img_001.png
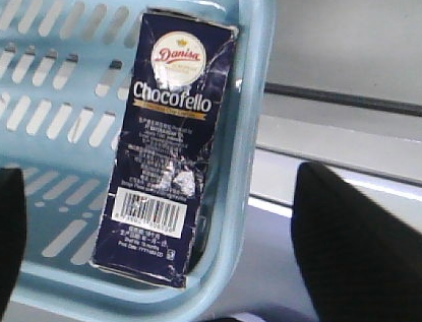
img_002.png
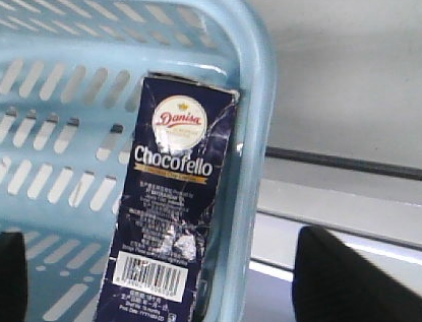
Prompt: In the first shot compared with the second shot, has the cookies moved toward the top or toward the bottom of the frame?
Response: toward the top

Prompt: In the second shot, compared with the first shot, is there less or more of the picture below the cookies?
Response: less

